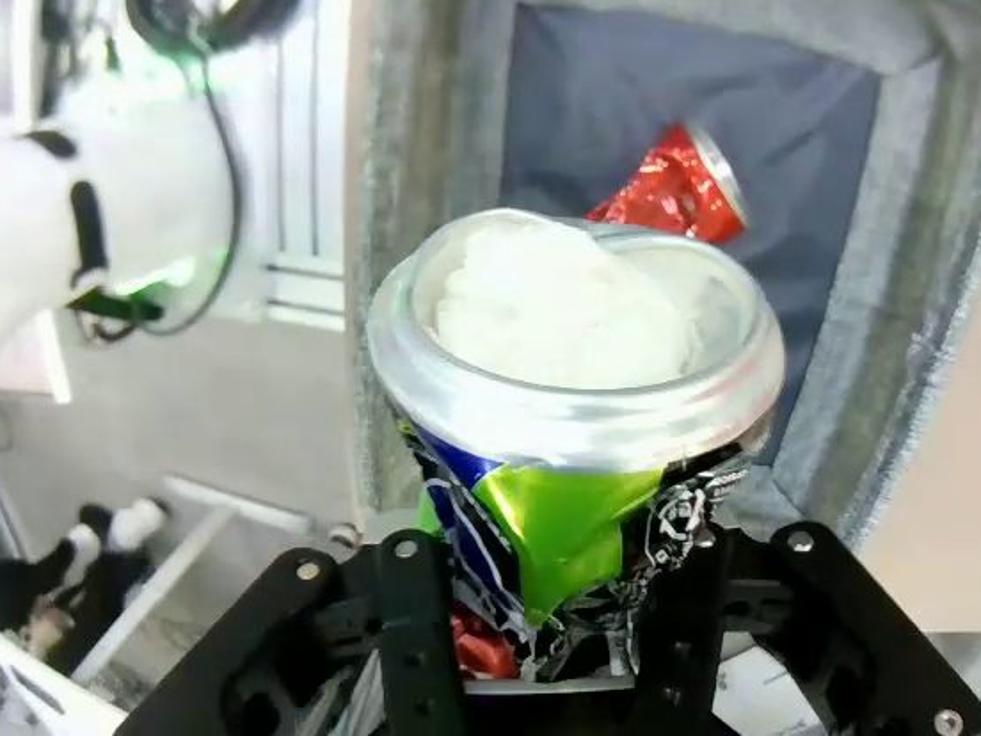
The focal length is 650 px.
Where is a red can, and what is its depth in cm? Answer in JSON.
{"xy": [685, 192], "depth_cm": 23.5}
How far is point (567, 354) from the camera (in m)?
0.103
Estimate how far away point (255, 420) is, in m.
1.456
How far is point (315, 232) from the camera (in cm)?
48.8
